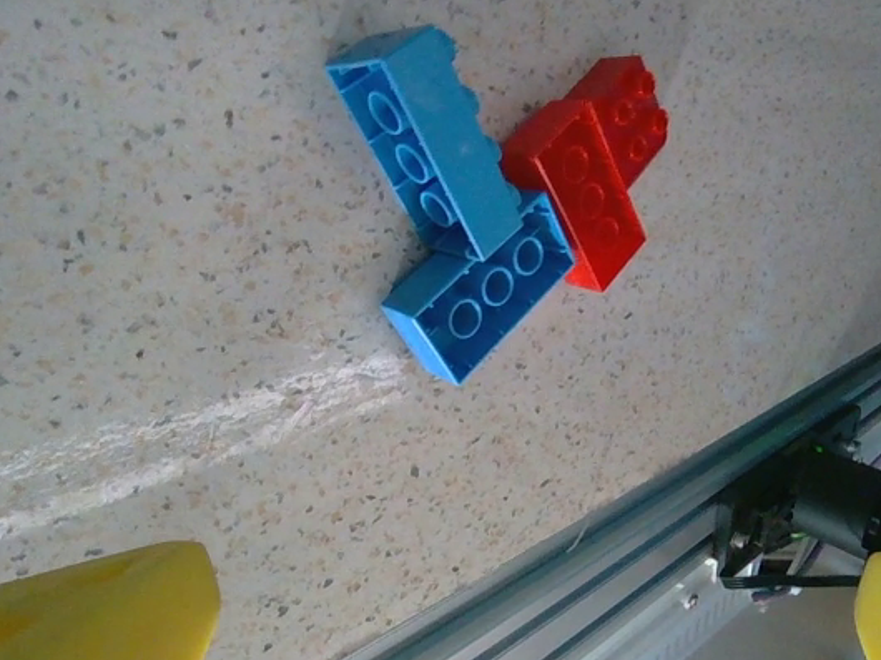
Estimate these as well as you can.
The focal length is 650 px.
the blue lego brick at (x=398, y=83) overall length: 6.6 cm.
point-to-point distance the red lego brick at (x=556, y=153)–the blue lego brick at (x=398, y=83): 6.8 cm.
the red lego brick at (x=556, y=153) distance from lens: 21.6 cm.
